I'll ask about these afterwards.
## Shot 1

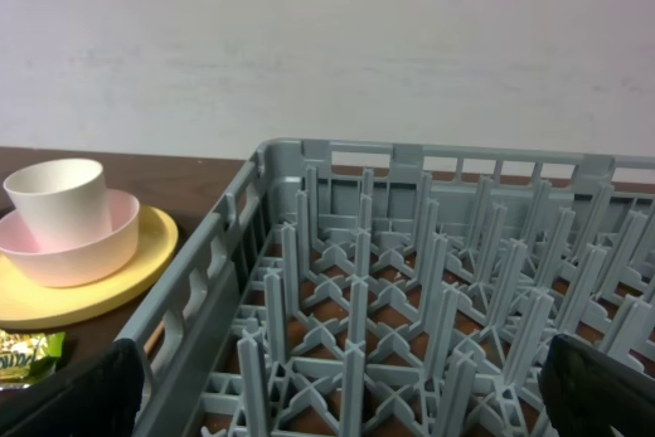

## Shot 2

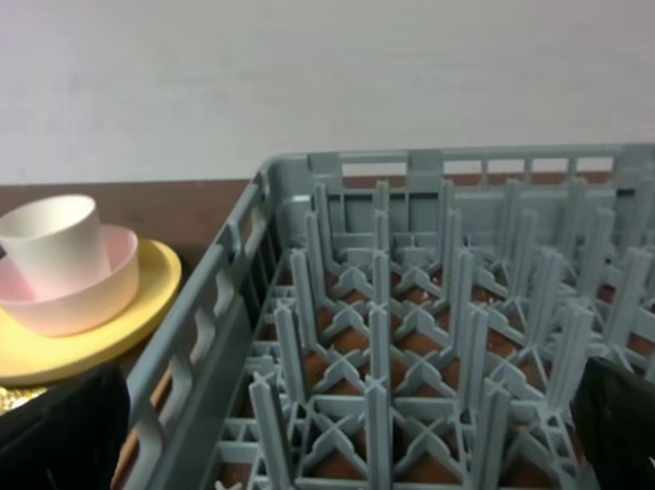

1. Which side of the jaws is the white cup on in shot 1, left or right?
Left.
